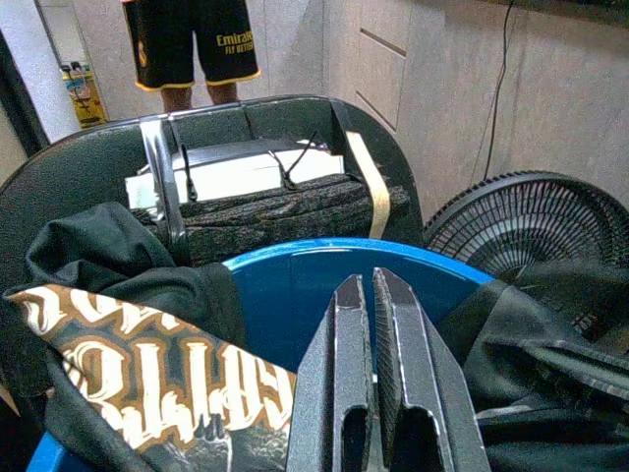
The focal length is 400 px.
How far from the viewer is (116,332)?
227mm

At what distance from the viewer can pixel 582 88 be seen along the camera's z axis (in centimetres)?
61.8

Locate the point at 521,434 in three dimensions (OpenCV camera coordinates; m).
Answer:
(0.116, 0.114, 0.227)

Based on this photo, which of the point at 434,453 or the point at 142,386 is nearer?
the point at 434,453

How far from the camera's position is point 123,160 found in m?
0.331

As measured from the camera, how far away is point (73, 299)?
0.749ft

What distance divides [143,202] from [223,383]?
0.493ft

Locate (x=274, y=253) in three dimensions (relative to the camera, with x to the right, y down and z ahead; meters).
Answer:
(-0.033, 0.014, 0.305)

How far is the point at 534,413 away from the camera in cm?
22.8

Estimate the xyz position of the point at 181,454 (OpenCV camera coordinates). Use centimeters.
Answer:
(-7.1, 11.4, 20.7)

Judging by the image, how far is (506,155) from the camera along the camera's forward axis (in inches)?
31.39

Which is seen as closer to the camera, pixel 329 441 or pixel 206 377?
pixel 329 441

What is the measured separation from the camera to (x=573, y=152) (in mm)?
654

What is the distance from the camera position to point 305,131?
0.395 metres

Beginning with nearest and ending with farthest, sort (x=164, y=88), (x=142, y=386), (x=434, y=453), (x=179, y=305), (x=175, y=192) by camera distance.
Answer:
(x=434, y=453) < (x=142, y=386) < (x=179, y=305) < (x=175, y=192) < (x=164, y=88)

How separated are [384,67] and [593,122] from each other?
2.457 feet

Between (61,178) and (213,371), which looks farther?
(61,178)

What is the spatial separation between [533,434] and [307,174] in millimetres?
249

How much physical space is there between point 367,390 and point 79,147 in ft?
1.095

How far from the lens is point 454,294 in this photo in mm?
305

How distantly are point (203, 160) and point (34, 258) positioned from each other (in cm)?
14.2

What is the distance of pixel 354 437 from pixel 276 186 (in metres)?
0.288

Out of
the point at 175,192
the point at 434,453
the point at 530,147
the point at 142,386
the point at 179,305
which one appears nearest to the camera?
the point at 434,453
